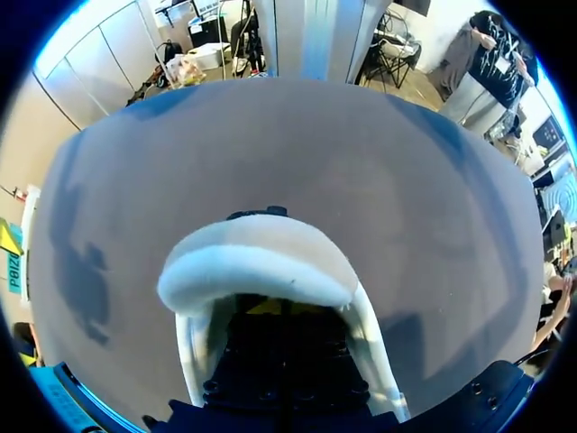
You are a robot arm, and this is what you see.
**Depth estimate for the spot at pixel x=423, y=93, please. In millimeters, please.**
1375 mm.

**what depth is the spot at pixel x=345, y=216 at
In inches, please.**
6.2 in.

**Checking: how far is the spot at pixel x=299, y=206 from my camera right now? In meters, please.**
0.161 m.

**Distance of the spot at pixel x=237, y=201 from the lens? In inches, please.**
6.4 in.

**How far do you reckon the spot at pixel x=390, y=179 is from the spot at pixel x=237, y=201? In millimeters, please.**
151 mm.

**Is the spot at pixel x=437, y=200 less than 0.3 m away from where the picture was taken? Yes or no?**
Yes.

